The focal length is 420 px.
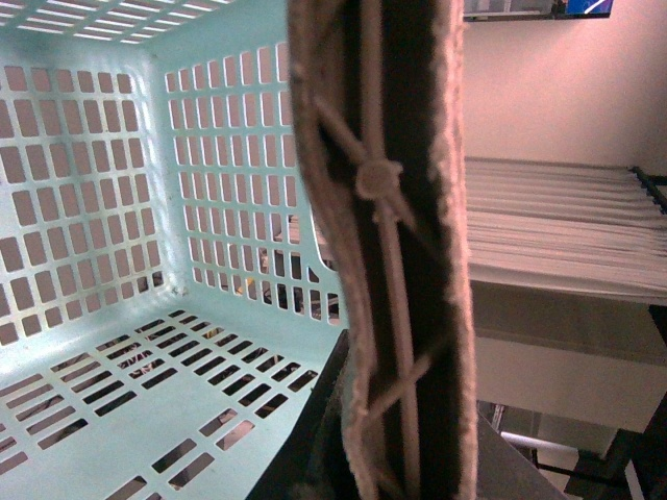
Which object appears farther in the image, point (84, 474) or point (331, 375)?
point (84, 474)

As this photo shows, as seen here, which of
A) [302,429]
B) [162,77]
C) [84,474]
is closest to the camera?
[302,429]

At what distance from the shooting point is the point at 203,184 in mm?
319

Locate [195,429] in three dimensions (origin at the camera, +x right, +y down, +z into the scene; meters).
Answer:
(-0.080, 0.102, 0.242)

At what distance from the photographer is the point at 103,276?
31.2cm

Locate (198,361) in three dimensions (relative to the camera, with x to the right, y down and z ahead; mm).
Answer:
(-94, 75, 291)

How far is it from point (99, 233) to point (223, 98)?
134 millimetres

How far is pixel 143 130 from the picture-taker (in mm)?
310

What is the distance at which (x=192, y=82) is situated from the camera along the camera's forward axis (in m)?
0.30

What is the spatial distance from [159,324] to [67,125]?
15.7 cm

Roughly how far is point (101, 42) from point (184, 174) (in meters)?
0.10

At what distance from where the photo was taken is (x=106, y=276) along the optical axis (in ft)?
1.03

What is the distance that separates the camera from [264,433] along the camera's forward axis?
23.5 cm

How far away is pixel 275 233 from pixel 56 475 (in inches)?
7.26

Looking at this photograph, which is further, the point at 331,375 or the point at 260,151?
the point at 260,151

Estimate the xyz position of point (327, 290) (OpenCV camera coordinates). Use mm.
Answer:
(-4, 23, 275)

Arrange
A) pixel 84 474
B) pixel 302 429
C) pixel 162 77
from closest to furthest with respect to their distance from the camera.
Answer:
pixel 302 429 → pixel 84 474 → pixel 162 77

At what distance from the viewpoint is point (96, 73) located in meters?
0.28

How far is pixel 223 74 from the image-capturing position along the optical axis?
0.28 m

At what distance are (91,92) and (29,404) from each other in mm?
206

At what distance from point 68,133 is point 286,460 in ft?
0.94

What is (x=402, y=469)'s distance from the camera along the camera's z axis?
0.240 ft
